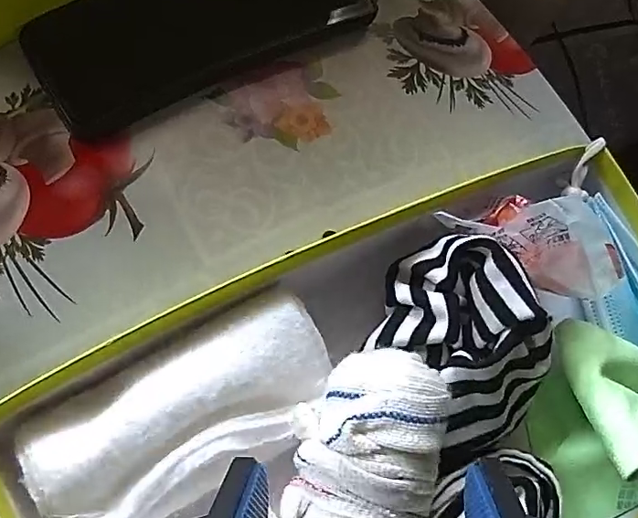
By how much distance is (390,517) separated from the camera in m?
0.141

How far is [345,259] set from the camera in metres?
0.191

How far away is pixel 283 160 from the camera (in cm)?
23.1

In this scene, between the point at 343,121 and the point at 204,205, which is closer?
the point at 204,205

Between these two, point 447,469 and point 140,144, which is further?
point 140,144

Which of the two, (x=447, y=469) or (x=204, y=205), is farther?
(x=204, y=205)

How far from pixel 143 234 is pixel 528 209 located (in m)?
0.138

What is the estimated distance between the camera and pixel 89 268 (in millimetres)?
192

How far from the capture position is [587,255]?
0.611ft

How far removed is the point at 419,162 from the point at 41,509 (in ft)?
0.670

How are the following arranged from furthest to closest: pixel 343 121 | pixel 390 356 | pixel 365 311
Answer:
pixel 343 121, pixel 365 311, pixel 390 356

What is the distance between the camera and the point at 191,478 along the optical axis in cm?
15.3

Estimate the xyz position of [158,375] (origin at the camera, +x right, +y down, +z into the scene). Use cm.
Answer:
(-4.7, 3.3, 15.7)

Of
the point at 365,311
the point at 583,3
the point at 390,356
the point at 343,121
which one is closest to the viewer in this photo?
the point at 390,356

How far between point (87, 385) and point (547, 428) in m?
0.172

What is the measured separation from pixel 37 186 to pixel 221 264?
0.262ft

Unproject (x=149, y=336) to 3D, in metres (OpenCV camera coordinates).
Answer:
(-0.050, 0.022, 0.159)

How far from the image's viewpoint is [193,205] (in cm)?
21.2

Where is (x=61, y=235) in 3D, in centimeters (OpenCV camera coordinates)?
(-9.5, -1.1, 19.3)

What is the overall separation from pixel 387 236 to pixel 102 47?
5.78 inches

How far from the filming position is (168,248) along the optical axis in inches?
7.98

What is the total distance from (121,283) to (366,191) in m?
0.106

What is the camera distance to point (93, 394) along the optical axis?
0.151m
